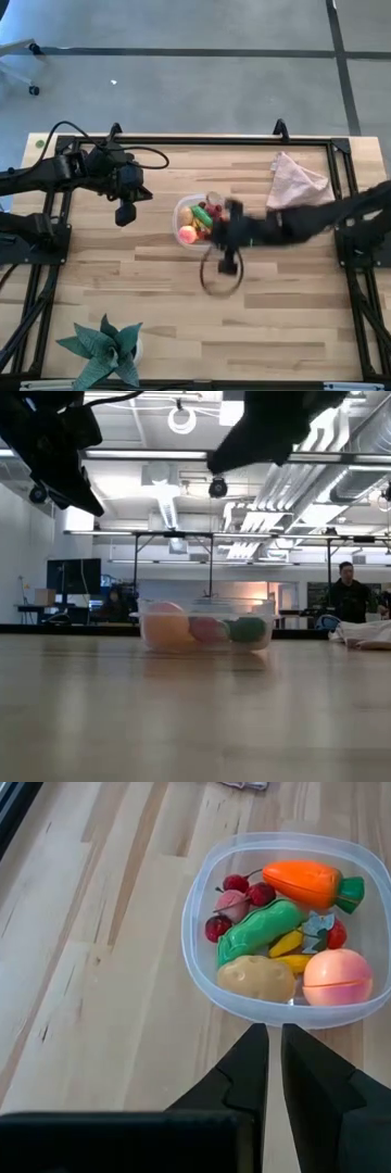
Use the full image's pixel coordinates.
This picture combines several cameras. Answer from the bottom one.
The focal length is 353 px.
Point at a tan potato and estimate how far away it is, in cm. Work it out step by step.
Position in the image: (256, 977)
Endpoints: (219, 970), (295, 983)
Span in pixels = √((295 - 219)² + (983 - 970)²) = 77 px
Actual span ≈ 6.3 cm
Depth = focal length · actual span / span in pixels = 353 · 6.3 / 77 = 28.9 cm
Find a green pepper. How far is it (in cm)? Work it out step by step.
Position in the image: (256, 932)
Endpoints: (217, 956), (296, 905)
Span in pixels = √((296 - 217)² + (956 - 905)²) = 94 px
Actual span ≈ 8.0 cm
Depth = focal length · actual span / span in pixels = 353 · 8.0 / 94 = 30.0 cm
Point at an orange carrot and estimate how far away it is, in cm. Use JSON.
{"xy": [305, 883], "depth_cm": 30.5}
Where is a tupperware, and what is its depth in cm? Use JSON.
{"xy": [292, 923], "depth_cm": 29.9}
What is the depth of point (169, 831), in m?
0.38
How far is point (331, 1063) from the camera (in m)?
0.08
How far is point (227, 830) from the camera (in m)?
0.39
